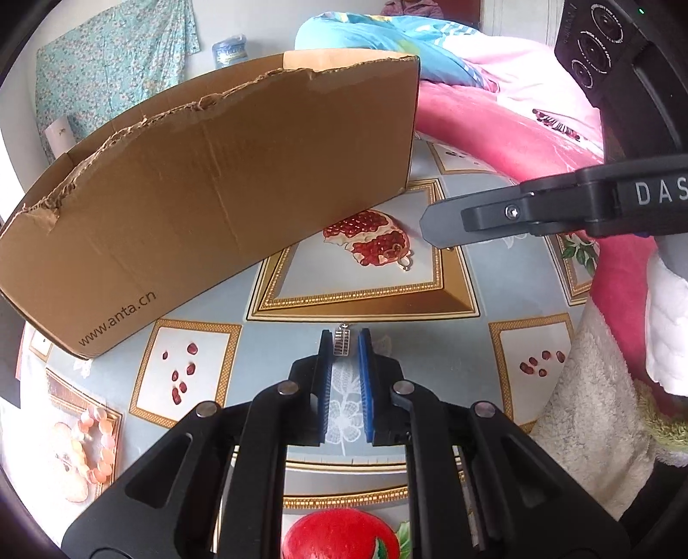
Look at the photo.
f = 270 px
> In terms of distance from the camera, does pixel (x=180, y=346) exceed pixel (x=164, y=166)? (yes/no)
yes
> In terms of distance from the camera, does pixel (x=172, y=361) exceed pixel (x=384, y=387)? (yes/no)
yes
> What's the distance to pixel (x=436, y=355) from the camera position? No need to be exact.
126 mm.
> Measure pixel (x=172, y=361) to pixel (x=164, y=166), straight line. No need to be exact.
Best guess: 108 mm.
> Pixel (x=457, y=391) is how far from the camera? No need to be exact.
Roughly 113 mm.
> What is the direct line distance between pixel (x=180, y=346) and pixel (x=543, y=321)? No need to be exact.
Around 224 mm.
